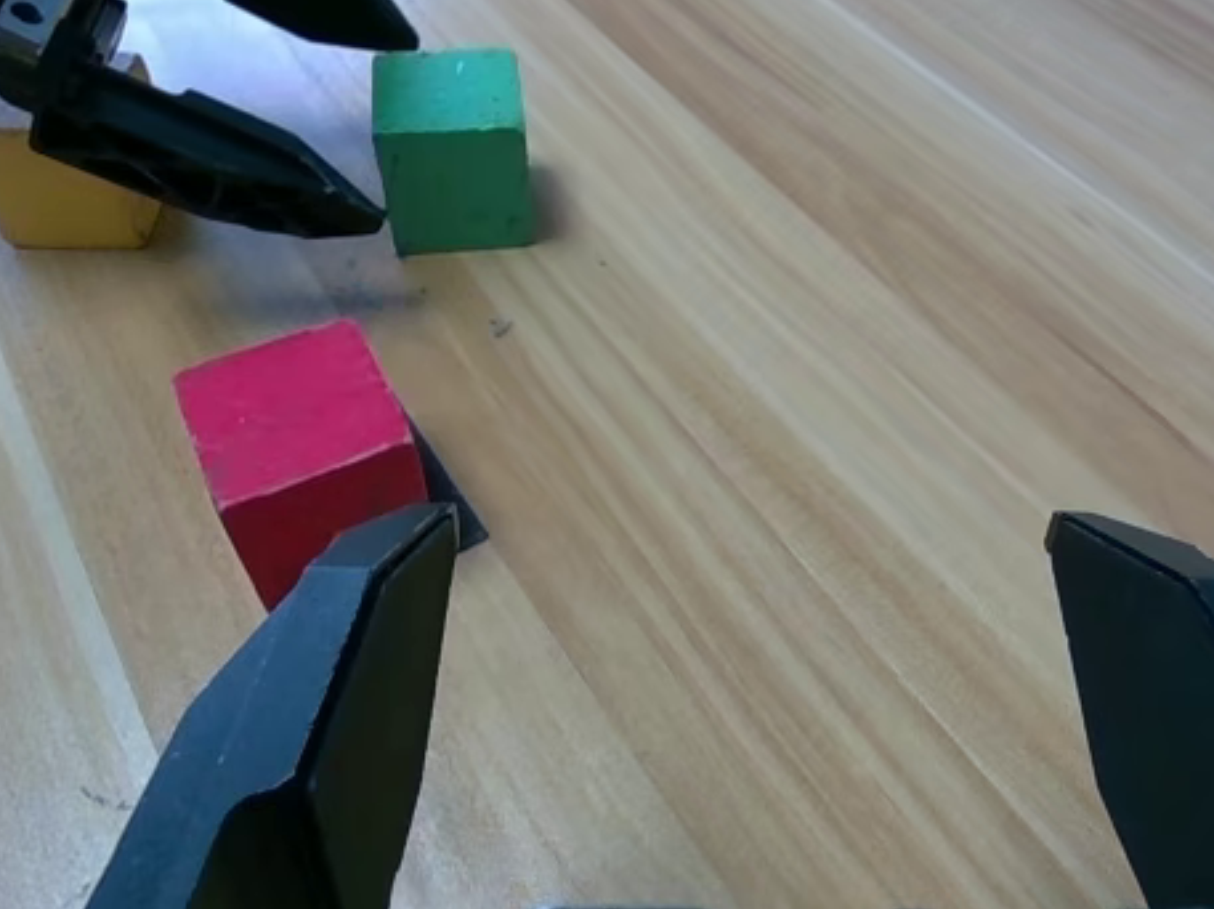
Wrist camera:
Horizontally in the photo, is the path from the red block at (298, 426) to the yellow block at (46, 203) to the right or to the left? left
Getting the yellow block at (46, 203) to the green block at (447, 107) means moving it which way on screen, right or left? right
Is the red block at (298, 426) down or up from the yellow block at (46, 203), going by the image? down
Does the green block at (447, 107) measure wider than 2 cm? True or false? true
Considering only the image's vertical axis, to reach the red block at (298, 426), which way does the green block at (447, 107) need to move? down
